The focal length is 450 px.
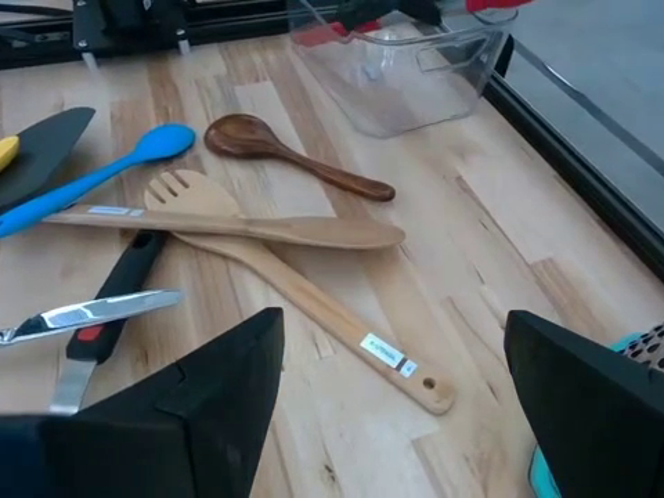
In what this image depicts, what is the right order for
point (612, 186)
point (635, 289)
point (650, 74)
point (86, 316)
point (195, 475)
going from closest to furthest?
1. point (195, 475)
2. point (86, 316)
3. point (635, 289)
4. point (612, 186)
5. point (650, 74)

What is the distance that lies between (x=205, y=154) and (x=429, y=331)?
0.272 metres

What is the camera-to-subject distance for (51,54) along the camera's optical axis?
0.529m

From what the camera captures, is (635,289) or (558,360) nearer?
(558,360)

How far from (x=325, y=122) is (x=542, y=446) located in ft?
1.404

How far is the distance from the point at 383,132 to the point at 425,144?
0.148 feet

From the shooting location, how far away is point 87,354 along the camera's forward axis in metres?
0.282

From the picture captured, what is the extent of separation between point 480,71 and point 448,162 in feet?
0.337

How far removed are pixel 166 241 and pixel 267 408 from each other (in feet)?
0.996

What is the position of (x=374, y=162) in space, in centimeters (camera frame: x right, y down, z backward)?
(4.2, -8.4, -43.7)

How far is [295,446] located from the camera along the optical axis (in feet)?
0.891

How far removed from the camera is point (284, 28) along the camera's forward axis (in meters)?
0.596

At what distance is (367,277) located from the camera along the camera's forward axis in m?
0.351

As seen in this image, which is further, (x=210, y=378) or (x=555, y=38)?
(x=555, y=38)

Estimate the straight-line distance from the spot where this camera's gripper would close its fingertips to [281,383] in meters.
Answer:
0.206

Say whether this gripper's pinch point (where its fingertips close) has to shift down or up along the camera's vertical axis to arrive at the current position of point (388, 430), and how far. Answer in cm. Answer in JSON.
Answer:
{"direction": "down", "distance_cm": 9.4}

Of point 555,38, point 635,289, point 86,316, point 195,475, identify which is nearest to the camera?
point 195,475

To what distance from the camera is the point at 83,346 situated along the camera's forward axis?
0.282 metres

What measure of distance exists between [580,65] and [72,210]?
104.79 inches

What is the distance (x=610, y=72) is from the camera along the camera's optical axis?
7.469 feet

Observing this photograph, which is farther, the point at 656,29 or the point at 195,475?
the point at 656,29

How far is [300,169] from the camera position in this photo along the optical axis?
0.429 m

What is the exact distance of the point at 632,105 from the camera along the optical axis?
2093 mm

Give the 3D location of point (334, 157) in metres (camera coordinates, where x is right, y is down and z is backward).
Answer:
(0.003, -0.090, -0.442)

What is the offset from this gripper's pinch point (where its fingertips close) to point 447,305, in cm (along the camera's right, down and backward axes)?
(7.1, 2.3, -22.7)

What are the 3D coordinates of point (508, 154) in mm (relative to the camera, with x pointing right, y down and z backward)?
(181, -97, -451)

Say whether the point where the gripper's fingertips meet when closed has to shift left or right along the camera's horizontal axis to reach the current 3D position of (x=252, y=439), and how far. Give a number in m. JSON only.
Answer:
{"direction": "left", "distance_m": 0.031}
